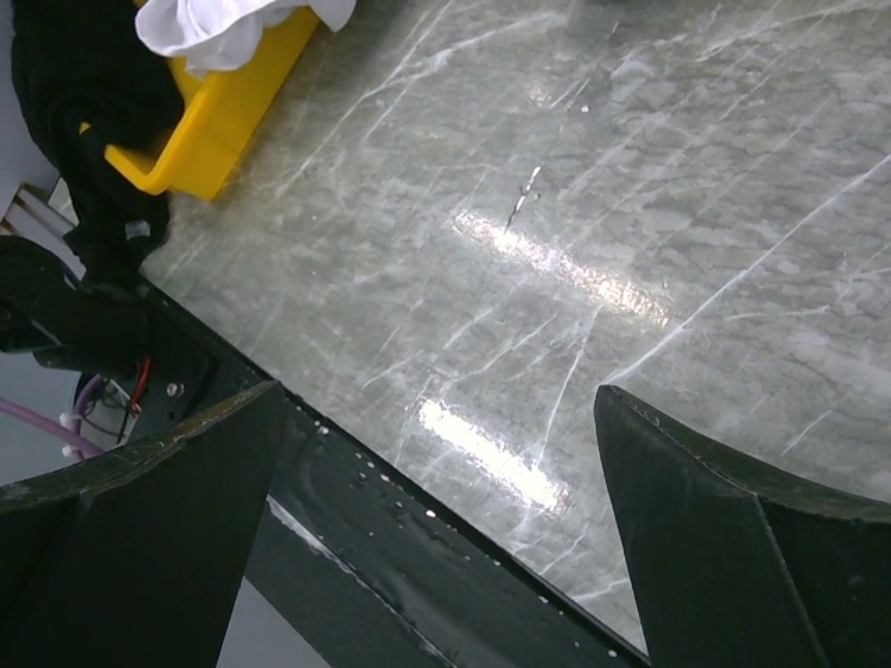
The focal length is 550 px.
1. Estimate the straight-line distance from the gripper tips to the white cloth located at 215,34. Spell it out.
Thirty-three centimetres
